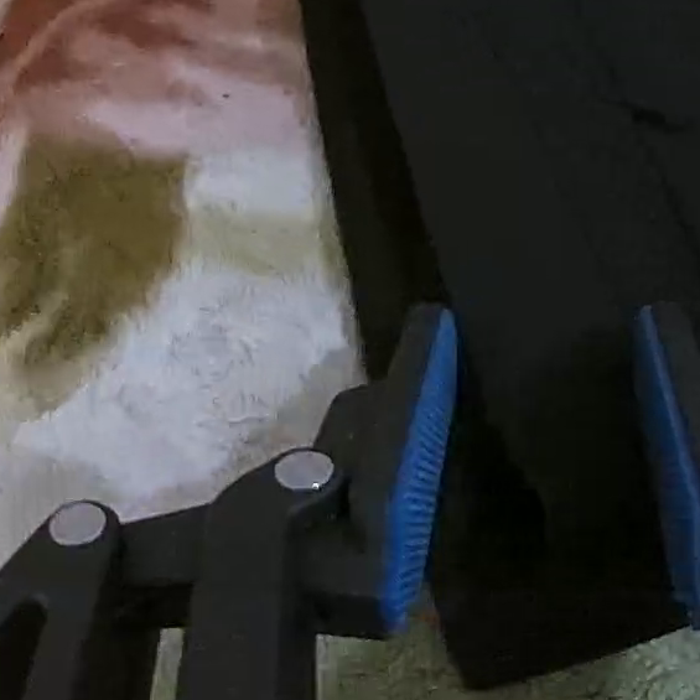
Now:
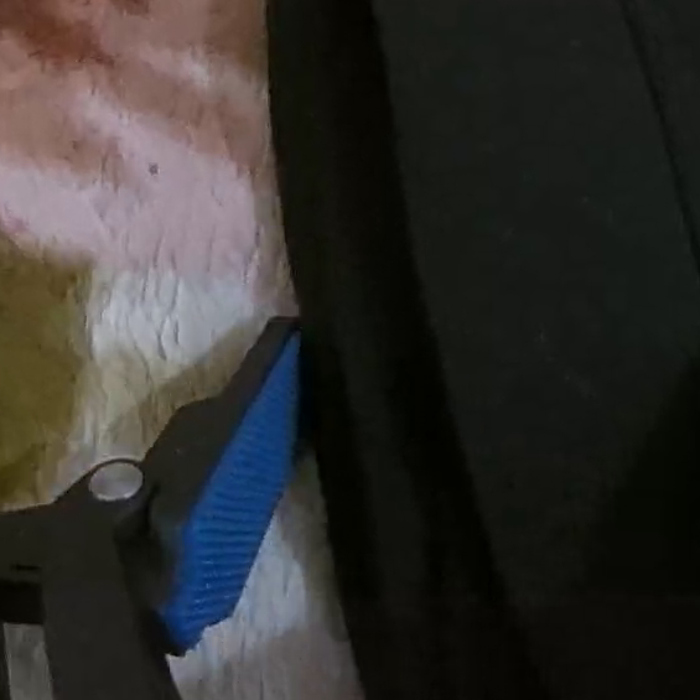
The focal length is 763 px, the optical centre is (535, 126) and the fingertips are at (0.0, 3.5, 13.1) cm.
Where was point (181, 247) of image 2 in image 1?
[247, 138]
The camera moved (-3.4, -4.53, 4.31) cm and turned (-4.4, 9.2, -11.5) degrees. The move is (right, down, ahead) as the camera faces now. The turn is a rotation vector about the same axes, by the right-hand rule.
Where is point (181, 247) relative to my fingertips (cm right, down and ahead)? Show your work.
Same point in image 1: (247, 138)
Lens distortion: large, but it mostly cancels out here
With the camera's turn undone = (247, 138) rotated by (4.4, -9.2, 11.5) degrees = (105, 3)
Parallax in y = 3 - 247 = -244 px
Pixels from centre = 3 - 126 = -123 px
Depth = (focal length * move down - pixels from centre * move ahead) / parallax = (763 * (-4.53) - (-123) * 4.31) / (-244) = (-3456.39 - (-530.13)) / (-244) = -2926.26 / (-244) = 12.0 cm
Right of the camera ≈ -6.1 cm
Down from the camera ≈ 2.1 cm
From the fingertips = (right, down, depth) - fingertips = (-6.1, 2.1, 12.0) - (0.0, 3.5, 13.1) = (-6.1, -1.4, -1.1) cm
Would the fingertips close on that exact spot? no
